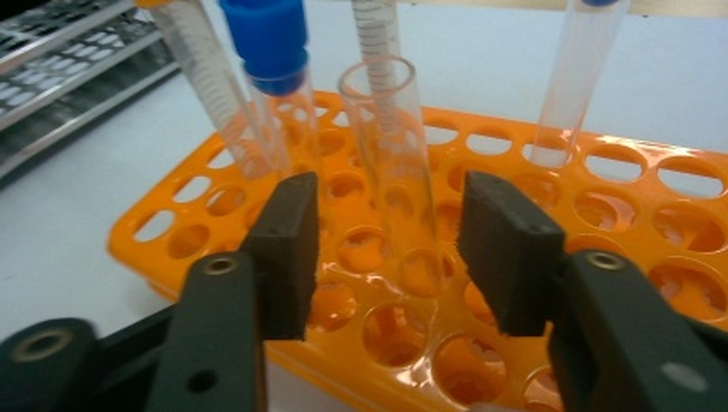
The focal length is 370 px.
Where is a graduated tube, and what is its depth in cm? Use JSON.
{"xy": [560, 124], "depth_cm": 12.6}
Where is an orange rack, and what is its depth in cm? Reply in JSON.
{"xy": [402, 351], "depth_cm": 10.6}
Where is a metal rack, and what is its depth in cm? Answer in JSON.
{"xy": [84, 55], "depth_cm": 30.8}
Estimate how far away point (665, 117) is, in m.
0.21
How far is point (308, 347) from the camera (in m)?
0.11
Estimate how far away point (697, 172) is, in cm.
13.2
